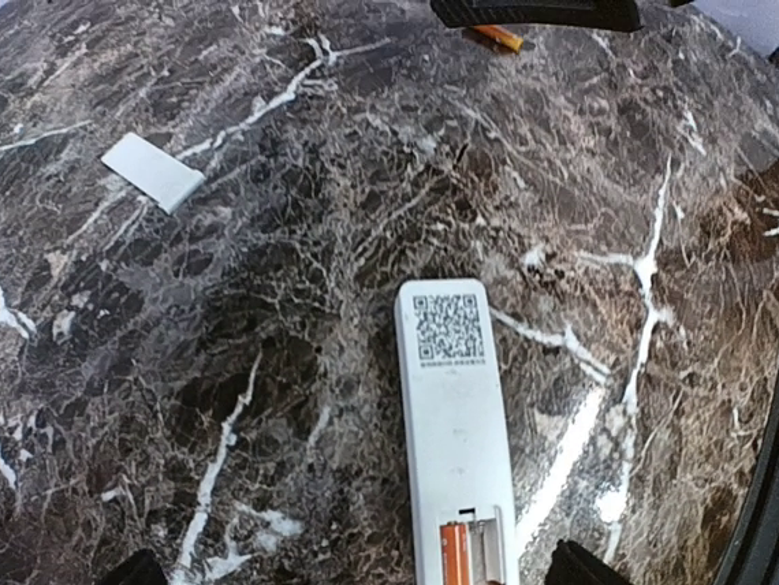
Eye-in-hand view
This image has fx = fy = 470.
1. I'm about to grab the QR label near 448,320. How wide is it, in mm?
25 mm
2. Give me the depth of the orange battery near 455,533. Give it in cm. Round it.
Around 15 cm.
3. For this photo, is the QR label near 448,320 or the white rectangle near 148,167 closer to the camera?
The QR label, I think.
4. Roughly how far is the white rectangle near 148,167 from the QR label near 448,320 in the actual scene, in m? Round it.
approx 0.17 m
